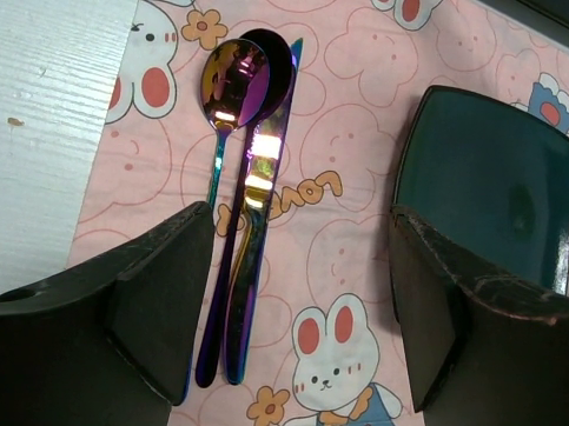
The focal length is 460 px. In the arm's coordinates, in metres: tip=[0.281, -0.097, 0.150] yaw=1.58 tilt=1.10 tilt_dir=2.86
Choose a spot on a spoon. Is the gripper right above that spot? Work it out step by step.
Spoon: at (237, 74)
Spot straight below the gripper: (193, 220)
Gap right in the image ≈ 0.013 m
Gap up in the image ≈ 0.079 m
Image right, in the arm's axes = (cos(yaw), sin(yaw)) = (cos(1.58), sin(1.58)) = (-0.009, 1.000)
Image up, in the arm's axes = (-sin(yaw), cos(yaw)) = (-1.000, -0.009)
Move = gap right · image right + gap up · image up = 0.013 · (-0.009, 1.000) + 0.079 · (-1.000, -0.009) = (-0.079, 0.012) m
New position = tip + move = (0.281, -0.097) + (-0.079, 0.012) = (0.202, -0.085) m
Distance to move = √((-0.079)² + 0.012²) = 0.080 m
Lined up (within 0.02 m)? 0.080 ≥ 0.02, so no
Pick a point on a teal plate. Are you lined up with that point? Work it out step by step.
Teal plate: at (485, 170)
Spot straight below the gripper: (193, 220)
Gap right in the image ≈ 0.215 m
Gap up in the image ≈ 0.040 m
Image right, in the arm's axes = (cos(yaw), sin(yaw)) = (cos(1.58), sin(1.58)) = (-0.009, 1.000)
Image up, in the arm's axes = (-sin(yaw), cos(yaw)) = (-1.000, -0.009)
Move = gap right · image right + gap up · image up = 0.215 · (-0.009, 1.000) + 0.040 · (-1.000, -0.009) = (-0.042, 0.215) m
New position = tip + move = (0.281, -0.097) + (-0.042, 0.215) = (0.239, 0.118) m
Distance to move = √((-0.042)² + 0.215²) = 0.219 m
Lined up (within 0.02 m)? 0.219 ≥ 0.02, so no
